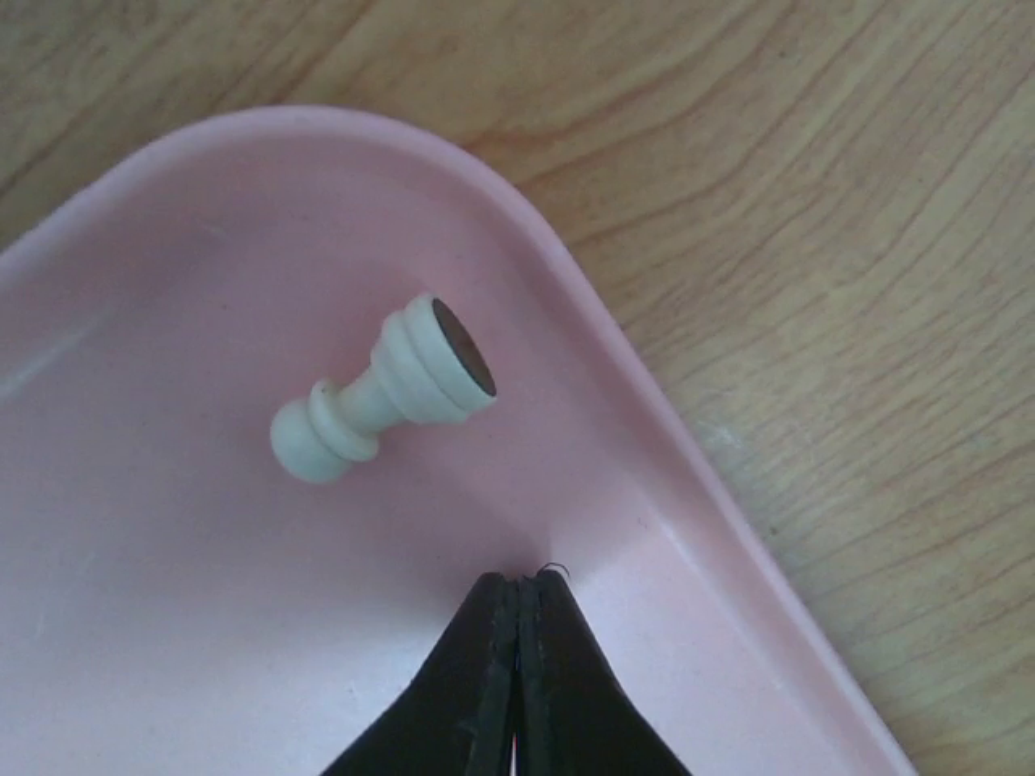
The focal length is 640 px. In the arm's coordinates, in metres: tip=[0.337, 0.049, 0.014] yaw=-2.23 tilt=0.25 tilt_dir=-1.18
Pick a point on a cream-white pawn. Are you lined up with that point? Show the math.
Cream-white pawn: pixel (429, 375)
Going straight down, the gripper lands at: (523, 604)
Offset right in the image ≈ -0.013 m
Offset up in the image ≈ 0.039 m
Image right, in the arm's axes = (cos(yaw), sin(yaw)) = (cos(-2.23), sin(-2.23)) = (-0.612, -0.790)
Image up, in the arm's axes = (-sin(yaw), cos(yaw)) = (0.790, -0.612)
Move = offset right · image right + offset up · image up = -0.013 · (-0.612, -0.790) + 0.039 · (0.790, -0.612) = (0.039, -0.014) m
Target = tip + move = (0.337, 0.049) + (0.039, -0.014) = (0.376, 0.035) m
Length of the move = √(0.039² + (-0.014)²) = 0.041 m
Lined up (within 0.02 m)? 0.041 ≥ 0.02, so no
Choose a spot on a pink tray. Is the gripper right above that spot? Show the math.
Pink tray: pixel (214, 615)
Going straight down, the gripper lands at: (523, 604)
Offset right in the image ≈ -0.045 m
Offset up in the image ≈ 0.001 m
Image right, in the arm's axes = (cos(yaw), sin(yaw)) = (cos(-2.23), sin(-2.23)) = (-0.612, -0.790)
Image up, in the arm's axes = (-sin(yaw), cos(yaw)) = (0.790, -0.612)
Move = offset right · image right + offset up · image up = -0.045 · (-0.612, -0.790) + 0.001 · (0.790, -0.612) = (0.028, 0.035) m
Target = tip + move = (0.337, 0.049) + (0.028, 0.035) = (0.365, 0.084) m
Length of the move = √(0.028² + 0.035²) = 0.045 m
Lined up (within 0.02 m)? 0.045 ≥ 0.02, so no
